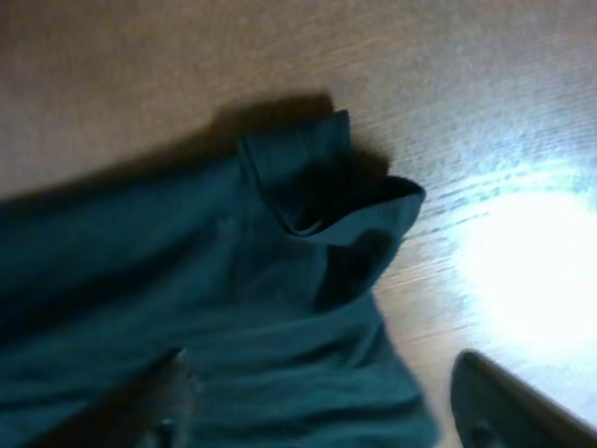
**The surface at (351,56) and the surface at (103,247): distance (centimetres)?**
15.7 cm

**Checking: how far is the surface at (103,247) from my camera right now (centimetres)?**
21.7 cm

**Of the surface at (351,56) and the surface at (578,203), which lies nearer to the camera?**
The surface at (351,56)

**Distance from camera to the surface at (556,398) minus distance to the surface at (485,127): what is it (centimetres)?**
8.7 cm

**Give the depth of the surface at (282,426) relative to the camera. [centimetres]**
28.1 cm

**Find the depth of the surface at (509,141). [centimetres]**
19.4 cm

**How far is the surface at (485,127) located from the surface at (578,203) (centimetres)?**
7.3 cm

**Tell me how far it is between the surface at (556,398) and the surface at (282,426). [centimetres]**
19.7 cm

